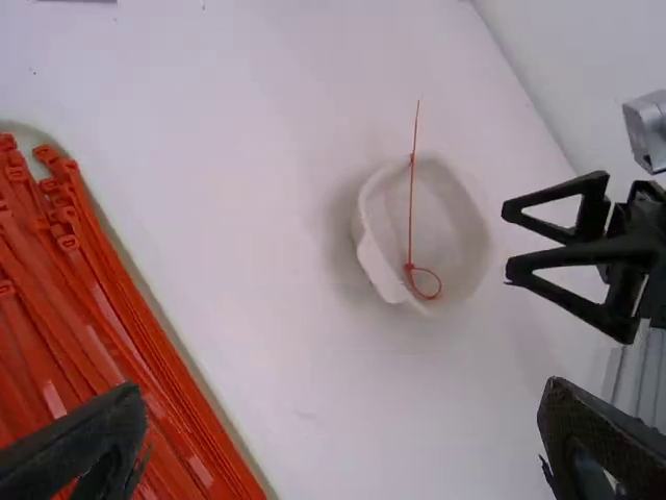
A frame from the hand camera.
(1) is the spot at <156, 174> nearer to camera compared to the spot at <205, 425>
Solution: no
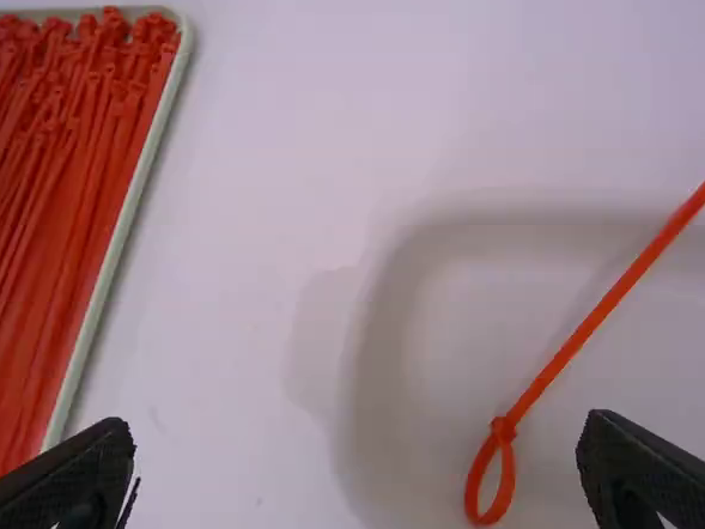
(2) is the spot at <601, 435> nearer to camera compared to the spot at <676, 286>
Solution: yes
